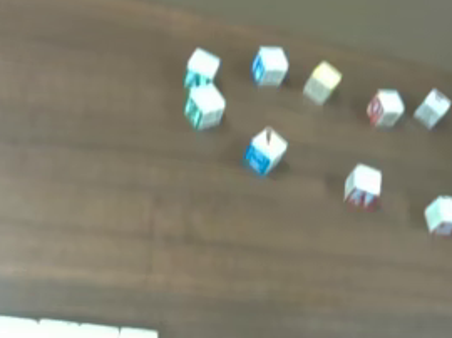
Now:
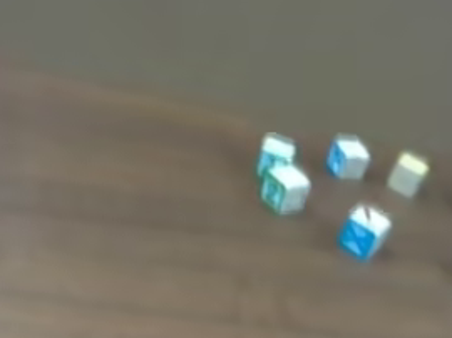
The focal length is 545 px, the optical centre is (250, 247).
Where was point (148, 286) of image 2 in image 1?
[83, 208]
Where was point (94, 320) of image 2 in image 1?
[42, 239]
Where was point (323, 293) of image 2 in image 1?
[222, 209]
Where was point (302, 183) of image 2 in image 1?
[218, 106]
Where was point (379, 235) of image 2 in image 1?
[274, 159]
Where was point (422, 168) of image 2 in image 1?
[335, 79]
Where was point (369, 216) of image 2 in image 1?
[269, 141]
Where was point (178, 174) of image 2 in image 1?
[113, 88]
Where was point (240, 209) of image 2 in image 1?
[164, 126]
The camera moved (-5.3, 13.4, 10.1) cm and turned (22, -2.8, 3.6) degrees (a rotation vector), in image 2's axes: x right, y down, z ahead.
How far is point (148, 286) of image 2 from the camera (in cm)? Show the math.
In image 1: (83, 208)
Lens distortion: small
Corrected for the turn = (83, 208) rotated by (-22, 2.8, -3.6) degrees = (109, 433)
Shift in y = 433 − 286 = 147 px
Pixels from centre = 433 − 247 = 186 px
Depth = (focal length × move down − pixels from centre × move ahead) / shift = (545 × 13.4 − 186 × 10.1) / 147 = (7303 − 1878.6) / 147 = 5424.4 / 147 = 36.9 cm
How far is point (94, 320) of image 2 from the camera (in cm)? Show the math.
In image 1: (42, 239)
Lens distortion: small
Corrected for the turn = (42, 239) rotated by (-22, 2.8, -3.6) degrees = (65, 470)
Shift in y = 470 − 320 = 150 px
Pixels from centre = 470 − 247 = 223 px
Depth = (focal length × move down − pixels from centre × move ahead) / shift = (545 × 13.4 − 223 × 10.1) / 150 = (7303 − 2252.3) / 150 = 5050.7 / 150 = 33.7 cm
